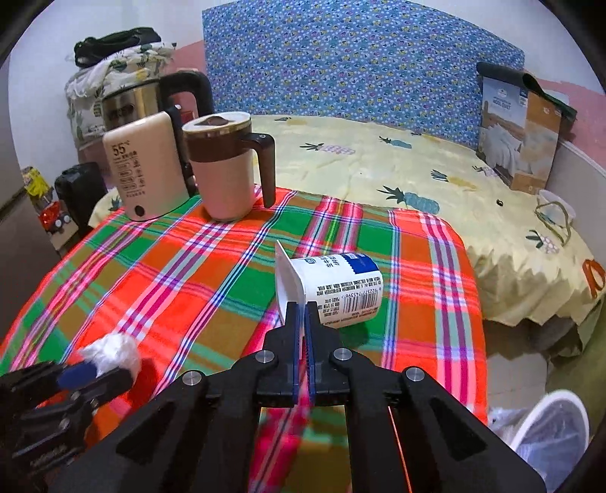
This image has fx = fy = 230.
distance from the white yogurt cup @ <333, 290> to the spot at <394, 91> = 51.4 inches
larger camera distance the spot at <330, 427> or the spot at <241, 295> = the spot at <241, 295>
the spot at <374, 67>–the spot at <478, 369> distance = 52.4 inches
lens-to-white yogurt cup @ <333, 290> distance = 5.5 inches
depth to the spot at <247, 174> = 11.6 inches
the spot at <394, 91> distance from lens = 37.7 inches
